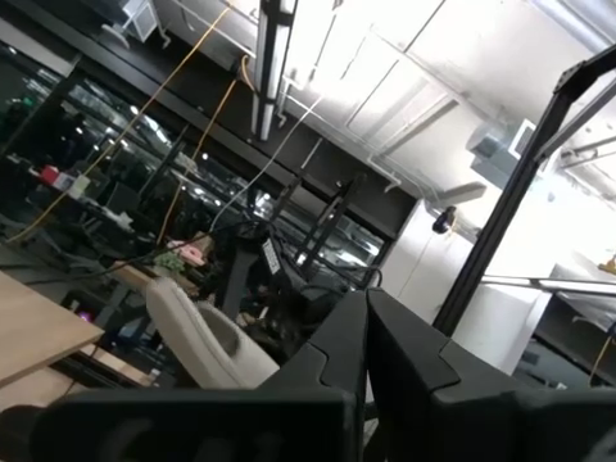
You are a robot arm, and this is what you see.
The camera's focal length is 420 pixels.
[INFO] the spot at (39, 66) observed depth (feet): 15.3
[INFO] measured depth of the spot at (1, 91) (feet): 14.9
[INFO] the spot at (553, 209) farther than the spot at (547, 51) by (feet): 3.5
[INFO] the spot at (507, 71) z distance from camera (feet): 9.3
[INFO] the spot at (130, 200) z-depth (feet): 15.4
[INFO] range to the spot at (585, 69) (feet): 3.0
